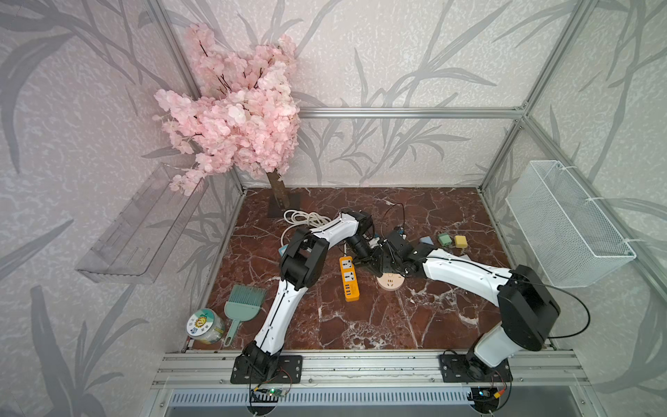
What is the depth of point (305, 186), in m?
1.255
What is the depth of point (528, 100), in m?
0.926
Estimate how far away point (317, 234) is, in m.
0.641
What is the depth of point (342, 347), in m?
0.793
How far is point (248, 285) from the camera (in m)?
0.919
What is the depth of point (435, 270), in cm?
58.7
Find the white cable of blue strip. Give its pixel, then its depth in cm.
(296, 218), 109.8 cm
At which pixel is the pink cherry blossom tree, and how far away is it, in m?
(243, 117), 0.590 m
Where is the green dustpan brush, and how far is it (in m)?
(244, 303), 0.875 m
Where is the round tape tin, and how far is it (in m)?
(206, 326), 0.752 m
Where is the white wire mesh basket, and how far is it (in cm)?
(573, 239), 63.1 cm
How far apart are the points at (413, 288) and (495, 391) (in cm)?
35.1
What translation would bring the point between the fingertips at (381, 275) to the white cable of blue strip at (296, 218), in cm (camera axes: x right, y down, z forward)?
-34.4, -19.7, 19.5
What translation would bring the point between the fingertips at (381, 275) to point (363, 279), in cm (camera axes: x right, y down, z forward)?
-6.3, 2.3, 3.1
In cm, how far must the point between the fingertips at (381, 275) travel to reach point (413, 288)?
12.8
